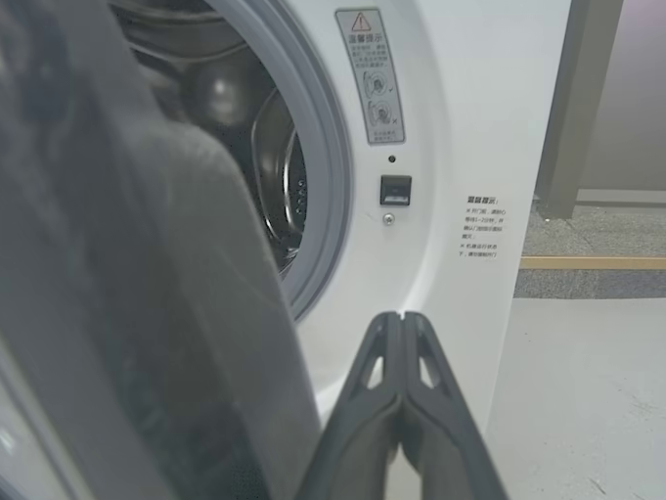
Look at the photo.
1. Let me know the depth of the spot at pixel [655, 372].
85.4 cm
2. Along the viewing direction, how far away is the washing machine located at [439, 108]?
30.5 cm
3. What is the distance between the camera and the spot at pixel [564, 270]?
108.9 cm
